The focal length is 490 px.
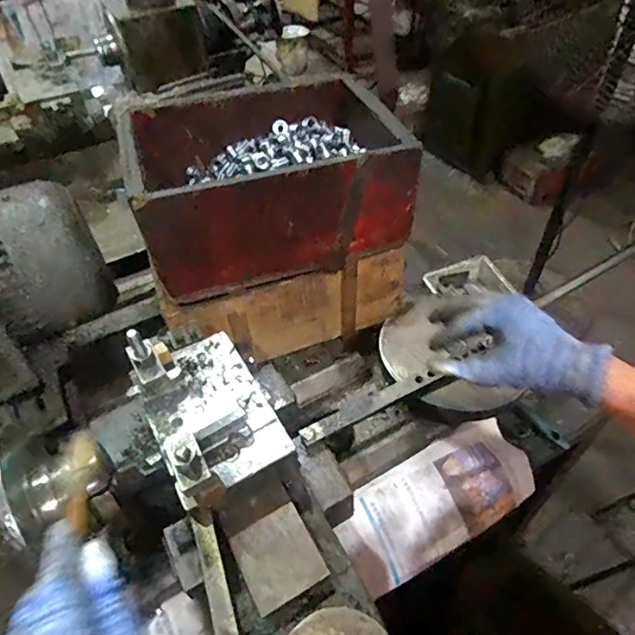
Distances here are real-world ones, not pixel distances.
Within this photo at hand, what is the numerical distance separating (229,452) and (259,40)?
3.754 feet

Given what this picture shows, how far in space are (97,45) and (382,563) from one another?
47.18 inches

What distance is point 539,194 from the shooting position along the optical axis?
7.029 ft

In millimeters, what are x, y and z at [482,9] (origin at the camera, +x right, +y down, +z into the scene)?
(685, -1267, 2036)

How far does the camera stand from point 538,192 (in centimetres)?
213.7

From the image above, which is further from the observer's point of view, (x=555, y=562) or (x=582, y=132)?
(x=582, y=132)

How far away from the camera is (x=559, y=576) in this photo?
119.9 cm

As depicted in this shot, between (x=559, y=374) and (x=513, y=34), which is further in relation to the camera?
(x=513, y=34)

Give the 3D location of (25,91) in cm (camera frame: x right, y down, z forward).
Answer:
(-62.1, -48.0, 108.3)

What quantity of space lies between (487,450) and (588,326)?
1714 millimetres

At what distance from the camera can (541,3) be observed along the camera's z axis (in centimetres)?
168.3

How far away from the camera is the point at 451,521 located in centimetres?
59.3

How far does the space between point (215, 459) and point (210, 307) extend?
0.258 meters

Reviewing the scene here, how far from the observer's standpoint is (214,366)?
536 millimetres

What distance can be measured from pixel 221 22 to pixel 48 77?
1.326 feet

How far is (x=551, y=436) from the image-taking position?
662mm

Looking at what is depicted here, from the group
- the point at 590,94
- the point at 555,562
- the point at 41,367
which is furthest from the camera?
the point at 590,94

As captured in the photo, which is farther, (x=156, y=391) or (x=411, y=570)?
(x=411, y=570)

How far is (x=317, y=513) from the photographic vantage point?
0.470m

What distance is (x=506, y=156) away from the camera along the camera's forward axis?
99.69 inches

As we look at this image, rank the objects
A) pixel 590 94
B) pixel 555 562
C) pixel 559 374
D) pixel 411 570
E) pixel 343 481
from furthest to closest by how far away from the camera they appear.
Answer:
pixel 590 94 > pixel 555 562 > pixel 411 570 > pixel 343 481 > pixel 559 374

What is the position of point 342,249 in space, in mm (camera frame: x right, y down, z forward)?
(35, -90, 656)

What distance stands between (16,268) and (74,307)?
82mm
